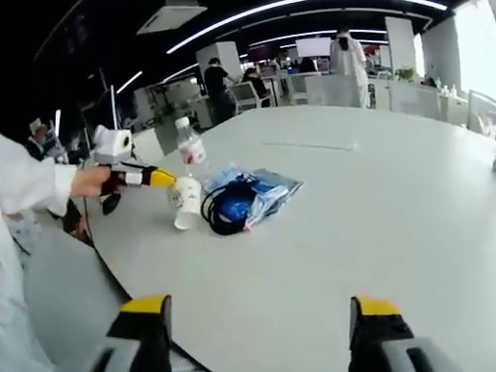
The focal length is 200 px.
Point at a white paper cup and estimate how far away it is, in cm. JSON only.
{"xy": [184, 193], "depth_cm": 36.2}
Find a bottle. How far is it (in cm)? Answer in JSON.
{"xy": [189, 144], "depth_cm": 44.1}
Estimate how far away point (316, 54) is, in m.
2.429
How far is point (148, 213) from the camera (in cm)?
45.8
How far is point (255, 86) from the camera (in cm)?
265.2
